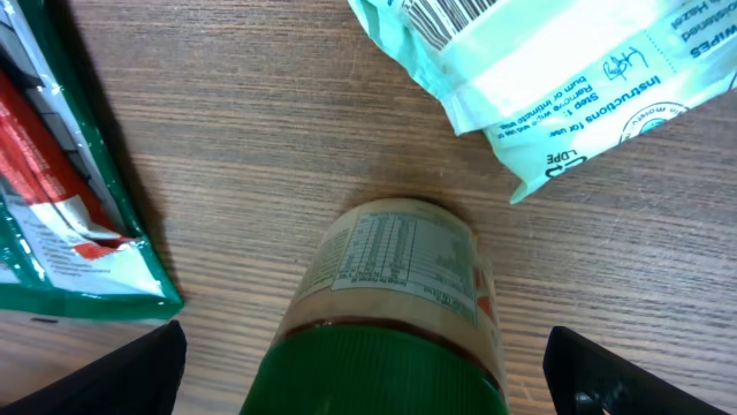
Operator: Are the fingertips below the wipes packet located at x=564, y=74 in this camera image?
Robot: Yes
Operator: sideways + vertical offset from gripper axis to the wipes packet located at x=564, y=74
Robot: Right 4.1 cm, up 6.4 cm
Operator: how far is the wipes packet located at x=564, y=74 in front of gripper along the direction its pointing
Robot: Roughly 0.9 cm
